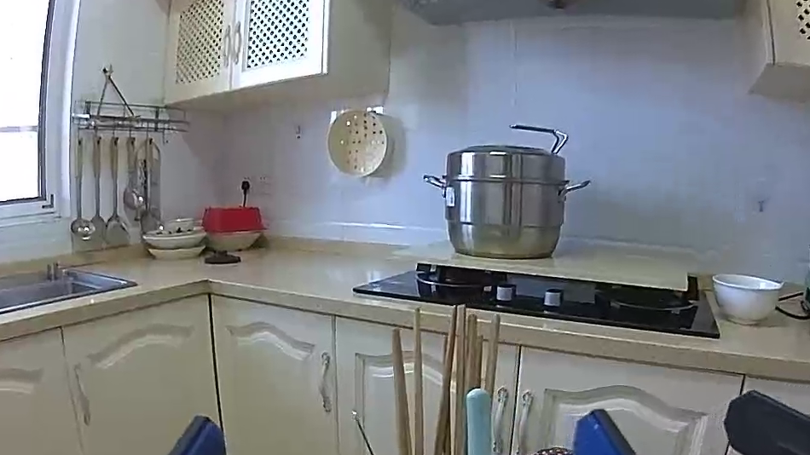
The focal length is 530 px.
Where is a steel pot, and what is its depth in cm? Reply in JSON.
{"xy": [508, 203], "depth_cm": 108.5}
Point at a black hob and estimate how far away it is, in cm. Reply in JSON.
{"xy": [538, 296], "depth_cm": 103.7}
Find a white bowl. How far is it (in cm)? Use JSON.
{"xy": [747, 296], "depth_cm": 82.5}
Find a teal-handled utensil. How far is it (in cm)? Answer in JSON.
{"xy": [478, 446], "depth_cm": 34.5}
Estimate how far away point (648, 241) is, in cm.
126.1
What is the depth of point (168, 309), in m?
1.17
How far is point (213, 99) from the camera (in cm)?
160.6
